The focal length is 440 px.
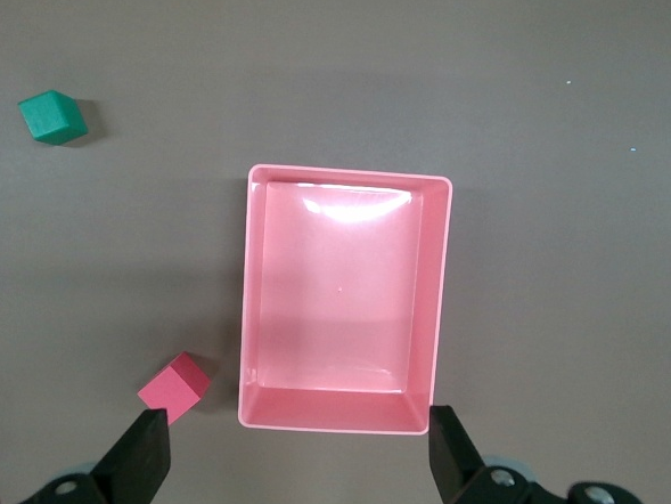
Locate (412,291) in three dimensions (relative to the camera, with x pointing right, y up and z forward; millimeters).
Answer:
(110, -56, 629)

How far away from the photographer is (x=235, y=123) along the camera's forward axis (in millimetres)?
597

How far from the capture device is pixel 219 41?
0.586 metres

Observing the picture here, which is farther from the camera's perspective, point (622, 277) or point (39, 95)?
point (622, 277)

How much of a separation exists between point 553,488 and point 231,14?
0.829 meters

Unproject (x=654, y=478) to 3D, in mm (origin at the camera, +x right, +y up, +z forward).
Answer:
(486, -345, 673)

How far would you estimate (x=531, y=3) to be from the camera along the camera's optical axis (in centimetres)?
59.6

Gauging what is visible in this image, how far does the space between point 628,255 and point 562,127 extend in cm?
21.0

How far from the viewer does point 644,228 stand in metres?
0.633

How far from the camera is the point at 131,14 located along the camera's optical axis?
57.8 cm

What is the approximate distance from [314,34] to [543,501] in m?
0.604

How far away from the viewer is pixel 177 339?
0.625 m

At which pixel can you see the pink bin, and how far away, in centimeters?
(435, 295), 55.5 centimeters

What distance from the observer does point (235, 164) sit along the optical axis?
0.603m

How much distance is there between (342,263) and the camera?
622 mm

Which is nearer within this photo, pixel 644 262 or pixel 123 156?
pixel 123 156

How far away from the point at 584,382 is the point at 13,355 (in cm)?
83.4
